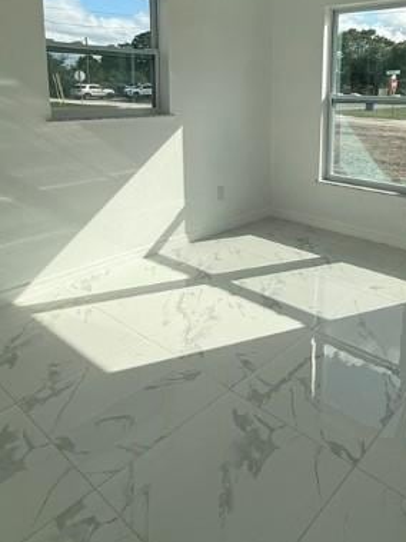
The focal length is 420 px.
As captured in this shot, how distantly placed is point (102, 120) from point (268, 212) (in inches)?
78.3

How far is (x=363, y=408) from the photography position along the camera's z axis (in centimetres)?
188

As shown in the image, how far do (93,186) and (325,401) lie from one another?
6.67 ft

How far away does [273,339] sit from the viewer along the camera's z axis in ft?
7.76

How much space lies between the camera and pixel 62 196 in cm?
293

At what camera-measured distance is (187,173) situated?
3.49 m

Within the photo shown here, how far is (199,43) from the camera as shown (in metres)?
3.12

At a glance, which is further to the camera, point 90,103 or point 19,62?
point 90,103

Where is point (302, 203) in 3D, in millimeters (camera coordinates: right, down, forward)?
(971, -671, 3972)

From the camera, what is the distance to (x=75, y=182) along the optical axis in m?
2.94

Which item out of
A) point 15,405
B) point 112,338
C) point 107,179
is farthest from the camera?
point 107,179

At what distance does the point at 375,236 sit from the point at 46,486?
280cm

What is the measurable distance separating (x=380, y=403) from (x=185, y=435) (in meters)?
0.82

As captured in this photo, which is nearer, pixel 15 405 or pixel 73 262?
pixel 15 405

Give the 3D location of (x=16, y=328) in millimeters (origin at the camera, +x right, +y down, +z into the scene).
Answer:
(-963, 239, 2670)

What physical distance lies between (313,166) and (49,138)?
87.5 inches

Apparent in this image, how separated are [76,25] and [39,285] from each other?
5.55 feet

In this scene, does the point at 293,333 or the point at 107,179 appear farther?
the point at 107,179

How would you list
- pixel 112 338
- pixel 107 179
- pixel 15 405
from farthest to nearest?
pixel 107 179 → pixel 112 338 → pixel 15 405

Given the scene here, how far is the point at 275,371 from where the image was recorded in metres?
2.14

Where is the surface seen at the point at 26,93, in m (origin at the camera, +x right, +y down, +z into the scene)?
(-1.03, -1.08, 2.55)

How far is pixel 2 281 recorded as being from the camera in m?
2.88

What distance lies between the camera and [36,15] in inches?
94.9
